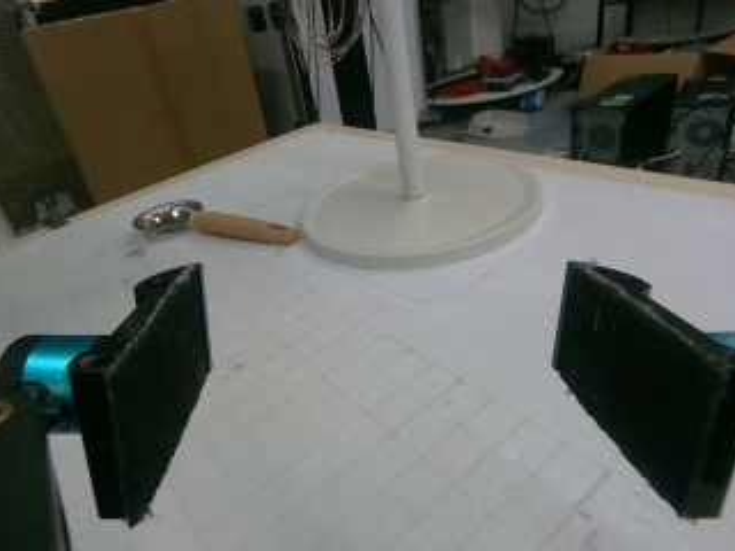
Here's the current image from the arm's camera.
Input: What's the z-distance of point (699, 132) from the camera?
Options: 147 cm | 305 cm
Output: 147 cm
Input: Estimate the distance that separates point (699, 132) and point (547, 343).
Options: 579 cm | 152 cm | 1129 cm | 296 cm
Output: 152 cm
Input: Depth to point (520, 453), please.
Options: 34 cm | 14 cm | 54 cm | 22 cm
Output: 22 cm
